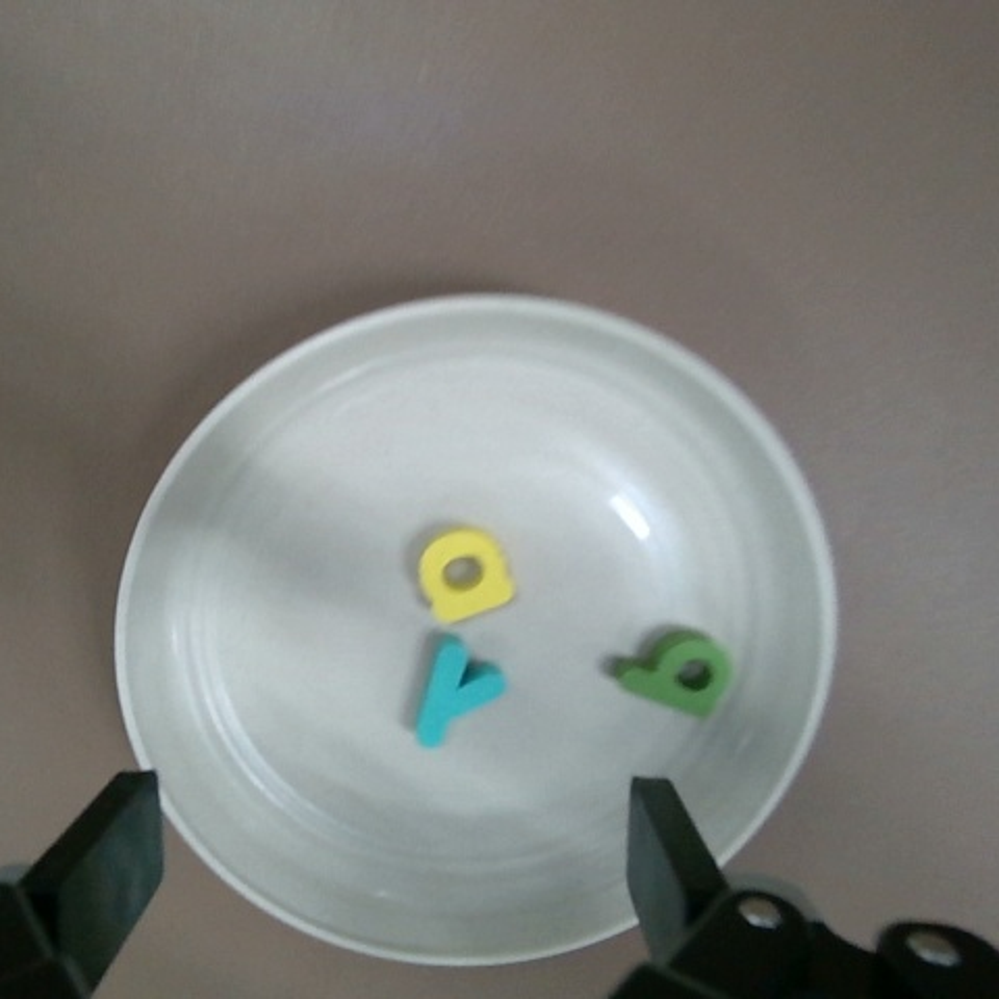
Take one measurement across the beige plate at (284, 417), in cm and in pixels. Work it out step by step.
Real size ≈ 19.8 cm
Edges: (115, 630), (835, 630)
Apparent size = 835 − 115 = 720 px
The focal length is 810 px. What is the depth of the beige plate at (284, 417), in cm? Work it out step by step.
Distance = focal length × real size / apparent size = 810 × 19.8 / 720 = 22.3 cm
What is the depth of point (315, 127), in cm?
21.1
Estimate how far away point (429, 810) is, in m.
0.253
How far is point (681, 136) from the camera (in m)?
0.217
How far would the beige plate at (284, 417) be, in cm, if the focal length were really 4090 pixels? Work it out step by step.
Distance = focal length × real size / apparent size = 4090 × 19.8 / 720 = 112.5 cm
